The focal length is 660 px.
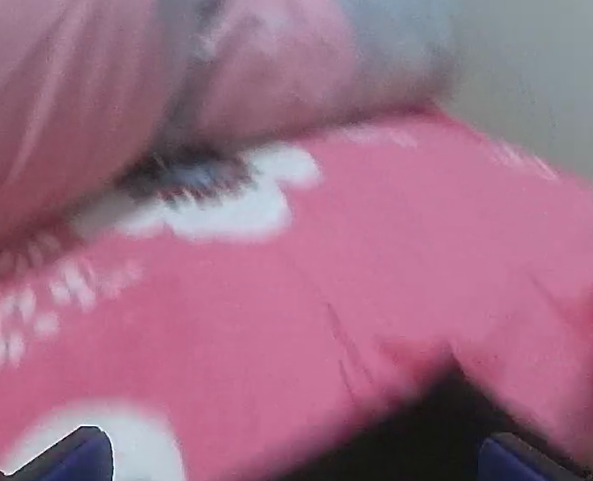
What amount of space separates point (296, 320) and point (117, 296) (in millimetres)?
106

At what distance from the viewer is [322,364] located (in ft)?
1.10

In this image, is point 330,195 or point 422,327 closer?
point 422,327

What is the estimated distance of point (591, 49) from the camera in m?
1.24

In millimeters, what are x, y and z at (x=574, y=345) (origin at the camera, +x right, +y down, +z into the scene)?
(159, 58, 353)

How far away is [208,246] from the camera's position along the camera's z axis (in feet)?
1.44

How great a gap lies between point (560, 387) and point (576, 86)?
1153 millimetres

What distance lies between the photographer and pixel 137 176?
516mm

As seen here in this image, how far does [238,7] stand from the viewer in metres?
0.52

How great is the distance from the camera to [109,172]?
0.44 m

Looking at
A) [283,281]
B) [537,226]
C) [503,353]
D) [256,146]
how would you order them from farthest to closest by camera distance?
[256,146] → [537,226] → [283,281] → [503,353]

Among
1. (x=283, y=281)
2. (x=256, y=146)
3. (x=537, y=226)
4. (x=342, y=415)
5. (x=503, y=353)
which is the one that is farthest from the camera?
(x=256, y=146)

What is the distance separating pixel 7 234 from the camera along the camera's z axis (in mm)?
394

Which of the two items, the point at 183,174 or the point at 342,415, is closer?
the point at 342,415

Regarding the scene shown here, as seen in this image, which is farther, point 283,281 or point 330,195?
point 330,195

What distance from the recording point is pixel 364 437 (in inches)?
11.14

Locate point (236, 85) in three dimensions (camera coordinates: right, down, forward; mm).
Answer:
(-49, -128, 535)

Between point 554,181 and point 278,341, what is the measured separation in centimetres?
34.7

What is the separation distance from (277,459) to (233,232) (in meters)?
0.21

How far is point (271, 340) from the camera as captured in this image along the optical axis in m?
0.35

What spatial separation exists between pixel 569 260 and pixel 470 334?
5.06 inches

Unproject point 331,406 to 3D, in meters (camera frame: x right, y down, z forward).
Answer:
(0.017, 0.078, 0.308)

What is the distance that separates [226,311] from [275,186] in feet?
0.57
